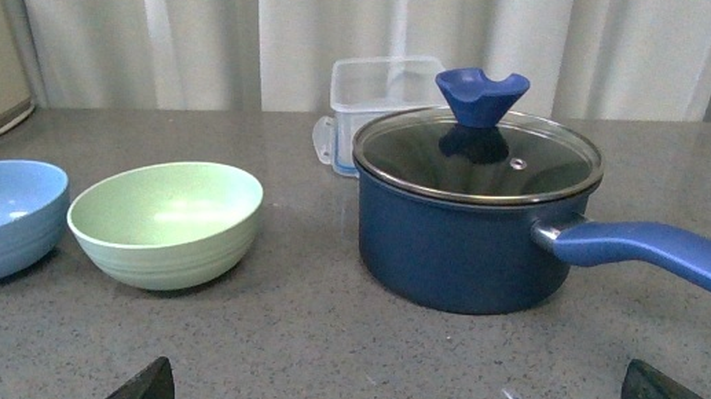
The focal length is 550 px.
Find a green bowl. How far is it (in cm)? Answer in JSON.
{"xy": [168, 226], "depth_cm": 43.5}
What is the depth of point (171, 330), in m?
0.346
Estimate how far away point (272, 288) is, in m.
0.386
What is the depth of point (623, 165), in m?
0.582
